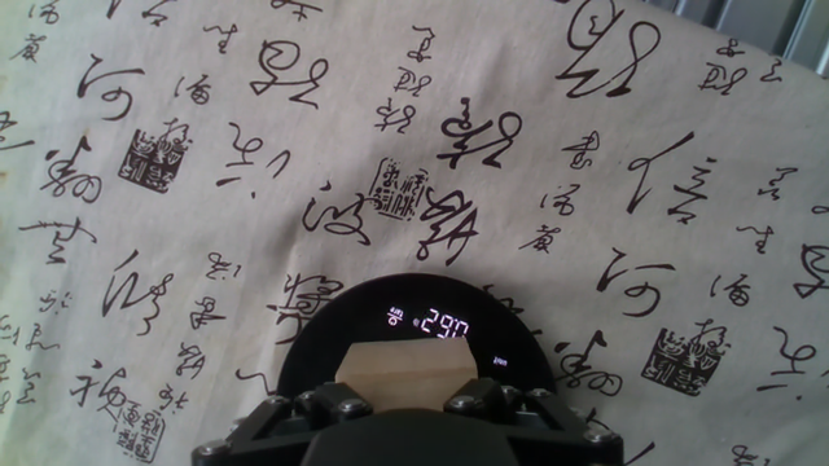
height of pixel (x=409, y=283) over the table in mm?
17
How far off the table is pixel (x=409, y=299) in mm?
18
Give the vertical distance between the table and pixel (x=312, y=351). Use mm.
18
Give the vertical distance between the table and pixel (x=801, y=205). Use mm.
0
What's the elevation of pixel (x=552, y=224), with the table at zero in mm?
0
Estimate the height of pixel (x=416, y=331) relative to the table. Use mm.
18
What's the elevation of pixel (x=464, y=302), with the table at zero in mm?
17
